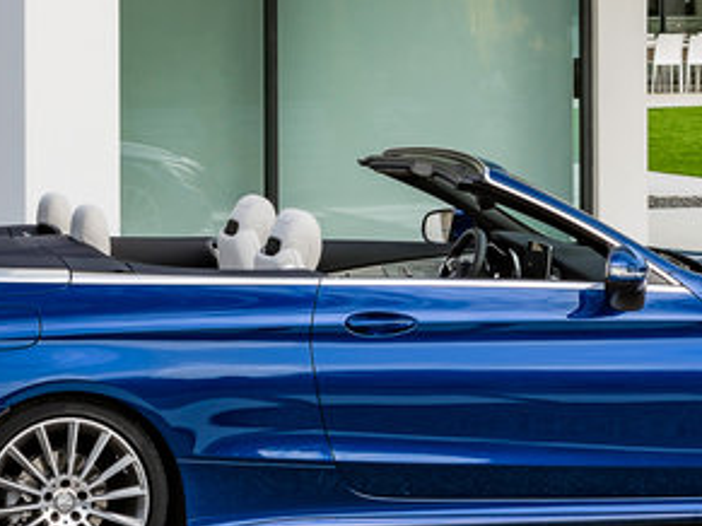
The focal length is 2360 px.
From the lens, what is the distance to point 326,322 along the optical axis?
688cm

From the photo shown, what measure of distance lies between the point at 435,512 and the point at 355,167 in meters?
5.49

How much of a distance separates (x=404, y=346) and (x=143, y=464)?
836mm

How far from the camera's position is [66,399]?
673 cm

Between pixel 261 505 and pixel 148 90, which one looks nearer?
pixel 261 505

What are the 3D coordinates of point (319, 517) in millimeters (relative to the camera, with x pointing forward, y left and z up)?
(6940, 92, -748)

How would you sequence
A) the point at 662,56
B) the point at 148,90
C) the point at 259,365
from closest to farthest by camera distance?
the point at 259,365 < the point at 148,90 < the point at 662,56

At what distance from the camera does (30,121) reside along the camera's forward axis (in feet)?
32.3

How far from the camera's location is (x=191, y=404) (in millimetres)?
6776

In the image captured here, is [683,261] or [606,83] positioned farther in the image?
[606,83]

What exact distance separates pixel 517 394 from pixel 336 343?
1.86 ft

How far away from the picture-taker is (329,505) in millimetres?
6947

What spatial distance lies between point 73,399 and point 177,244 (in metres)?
1.46

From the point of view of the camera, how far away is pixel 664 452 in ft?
23.4

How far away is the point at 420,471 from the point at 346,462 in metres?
0.23

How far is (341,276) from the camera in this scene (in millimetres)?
7057

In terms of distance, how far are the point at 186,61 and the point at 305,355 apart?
5.45 metres

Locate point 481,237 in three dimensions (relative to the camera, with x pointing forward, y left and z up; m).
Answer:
(7.51, -0.42, 0.08)

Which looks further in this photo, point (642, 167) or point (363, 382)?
point (642, 167)

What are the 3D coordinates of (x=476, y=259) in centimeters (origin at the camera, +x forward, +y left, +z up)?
(743, -40, 1)

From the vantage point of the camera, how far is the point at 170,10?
1205 centimetres

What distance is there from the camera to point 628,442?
7091 millimetres

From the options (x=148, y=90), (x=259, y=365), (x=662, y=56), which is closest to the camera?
(x=259, y=365)
